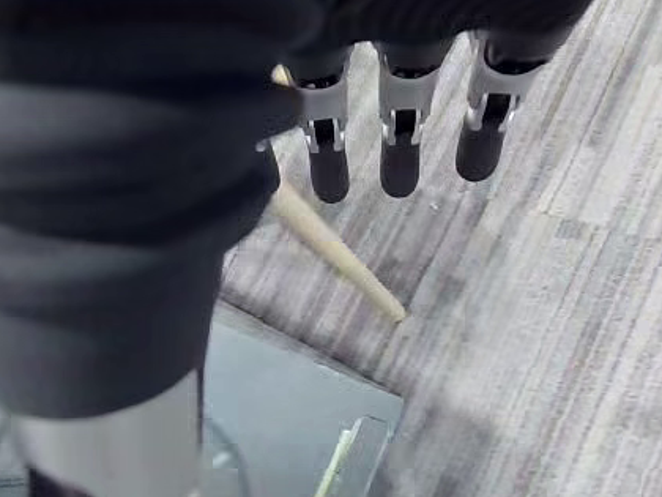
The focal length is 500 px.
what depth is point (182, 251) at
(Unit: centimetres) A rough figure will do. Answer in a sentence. In this image, the depth of point (182, 251) is roughly 6 cm.
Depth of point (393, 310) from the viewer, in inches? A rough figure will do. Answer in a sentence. From the lens, point (393, 310) is about 24 in away.
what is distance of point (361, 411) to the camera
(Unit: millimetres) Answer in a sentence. Along the camera's viewing axis, point (361, 411) is 468 mm out.
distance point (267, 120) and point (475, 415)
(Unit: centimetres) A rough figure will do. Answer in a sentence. Measured in 3D, the distance from point (267, 120) to point (475, 415) is 54 cm.
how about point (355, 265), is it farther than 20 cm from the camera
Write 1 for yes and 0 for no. 1
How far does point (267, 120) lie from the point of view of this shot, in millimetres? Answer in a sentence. The depth of point (267, 120) is 63 mm.
